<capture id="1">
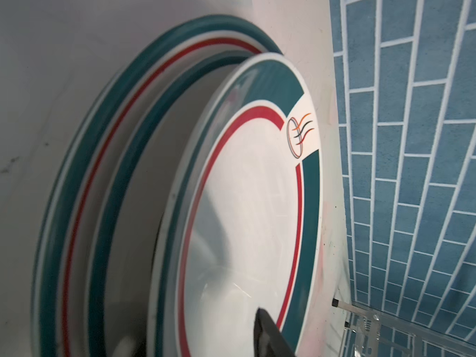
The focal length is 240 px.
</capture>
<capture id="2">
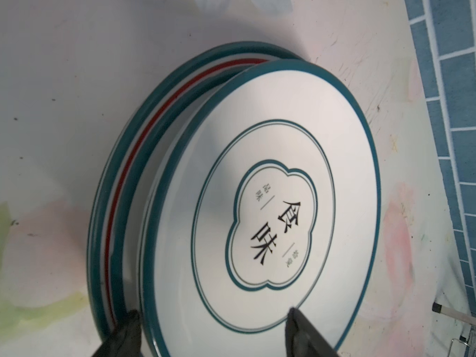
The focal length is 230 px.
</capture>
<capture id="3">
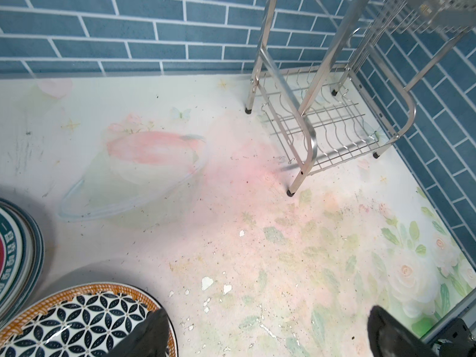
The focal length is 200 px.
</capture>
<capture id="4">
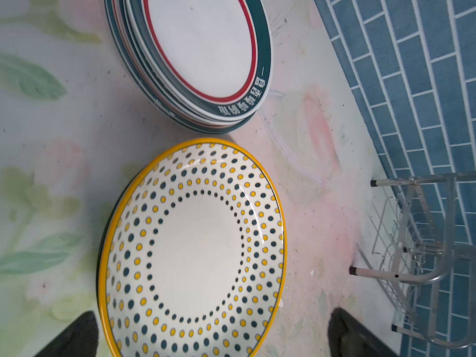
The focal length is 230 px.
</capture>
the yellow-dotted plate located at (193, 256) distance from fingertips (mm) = 164
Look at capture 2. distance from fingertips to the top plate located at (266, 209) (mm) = 71
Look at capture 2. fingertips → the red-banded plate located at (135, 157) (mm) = 68
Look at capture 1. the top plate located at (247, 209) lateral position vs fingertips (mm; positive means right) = 21
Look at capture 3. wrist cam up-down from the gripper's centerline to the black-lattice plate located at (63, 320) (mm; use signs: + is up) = -160
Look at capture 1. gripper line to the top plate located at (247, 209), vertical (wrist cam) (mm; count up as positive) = 7
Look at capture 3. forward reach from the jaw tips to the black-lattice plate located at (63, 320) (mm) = 99
